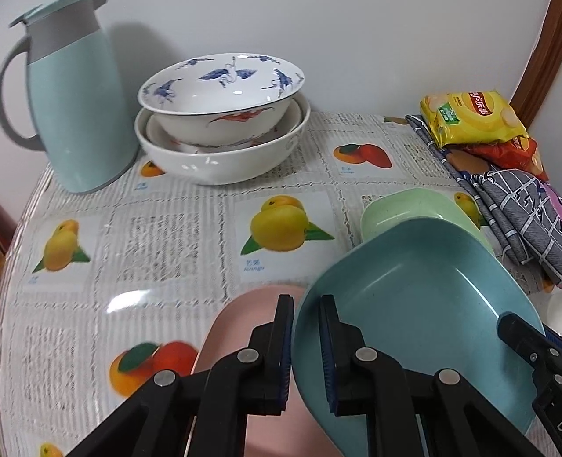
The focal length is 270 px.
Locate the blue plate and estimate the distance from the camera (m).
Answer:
[423, 294], 0.133 m

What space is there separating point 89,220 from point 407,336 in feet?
1.03

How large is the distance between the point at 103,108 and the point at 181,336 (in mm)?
250

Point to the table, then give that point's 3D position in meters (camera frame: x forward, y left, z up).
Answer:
(155, 246), at (0.237, 0.119, -0.016)

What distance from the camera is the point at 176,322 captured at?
19.6cm

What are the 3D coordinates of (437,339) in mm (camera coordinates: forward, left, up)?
(119, -83, -60)

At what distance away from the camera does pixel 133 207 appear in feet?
0.86

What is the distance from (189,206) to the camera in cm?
26.7

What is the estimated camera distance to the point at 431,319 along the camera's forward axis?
12.5 centimetres

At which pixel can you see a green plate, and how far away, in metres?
(415, 206), 0.272 metres

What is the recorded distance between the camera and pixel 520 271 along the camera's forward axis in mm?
238

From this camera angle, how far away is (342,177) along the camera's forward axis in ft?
1.01

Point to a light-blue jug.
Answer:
(76, 105)

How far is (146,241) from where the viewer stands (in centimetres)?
23.9

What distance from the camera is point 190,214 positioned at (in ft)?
0.85

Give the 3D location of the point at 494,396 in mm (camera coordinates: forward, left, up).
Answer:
(94, -119, -97)

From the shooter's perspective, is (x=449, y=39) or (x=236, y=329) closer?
(x=236, y=329)

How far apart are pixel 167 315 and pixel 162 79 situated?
0.860 feet

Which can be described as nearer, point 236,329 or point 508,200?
point 236,329

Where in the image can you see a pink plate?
(243,325)

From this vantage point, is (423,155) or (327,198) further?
(423,155)

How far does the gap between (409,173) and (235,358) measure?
339 mm
